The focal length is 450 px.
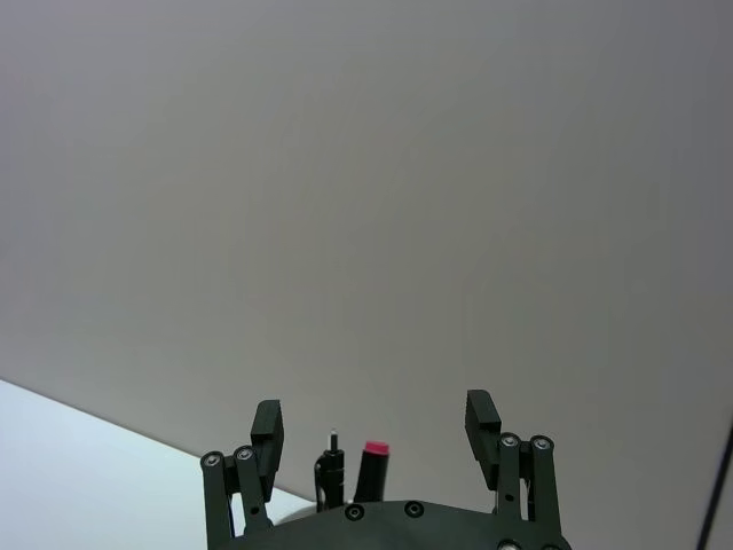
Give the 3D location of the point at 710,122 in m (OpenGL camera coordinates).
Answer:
(0.163, 0.072, -0.210)

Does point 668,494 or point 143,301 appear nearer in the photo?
point 668,494

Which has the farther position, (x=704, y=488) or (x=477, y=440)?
(x=704, y=488)

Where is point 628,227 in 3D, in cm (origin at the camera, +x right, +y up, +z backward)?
(14.0, 2.5, -23.7)

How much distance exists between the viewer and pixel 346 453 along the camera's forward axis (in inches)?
14.43

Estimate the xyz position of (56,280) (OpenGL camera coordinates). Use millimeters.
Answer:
(-332, -5, -483)

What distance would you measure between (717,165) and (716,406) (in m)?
0.13

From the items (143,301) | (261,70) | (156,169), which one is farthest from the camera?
(143,301)

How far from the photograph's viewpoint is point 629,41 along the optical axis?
0.22m

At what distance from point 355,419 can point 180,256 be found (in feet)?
0.67

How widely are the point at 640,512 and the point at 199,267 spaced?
1.191 feet

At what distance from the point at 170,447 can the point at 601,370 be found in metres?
0.39

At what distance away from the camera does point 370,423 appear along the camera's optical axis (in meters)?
0.35

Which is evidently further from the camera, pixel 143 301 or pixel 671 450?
pixel 143 301

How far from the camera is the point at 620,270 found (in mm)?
244

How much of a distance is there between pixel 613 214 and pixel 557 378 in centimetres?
10.3

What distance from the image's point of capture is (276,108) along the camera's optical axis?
31.4 centimetres

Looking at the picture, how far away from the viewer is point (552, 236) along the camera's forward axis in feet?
0.84

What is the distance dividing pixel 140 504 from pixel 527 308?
351 millimetres

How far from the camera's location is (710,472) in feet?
0.82

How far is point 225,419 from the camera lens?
0.42 m

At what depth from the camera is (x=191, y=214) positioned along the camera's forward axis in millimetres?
375

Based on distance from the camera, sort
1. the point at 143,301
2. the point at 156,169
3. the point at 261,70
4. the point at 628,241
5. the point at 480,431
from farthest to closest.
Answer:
the point at 143,301 > the point at 156,169 > the point at 261,70 > the point at 628,241 > the point at 480,431
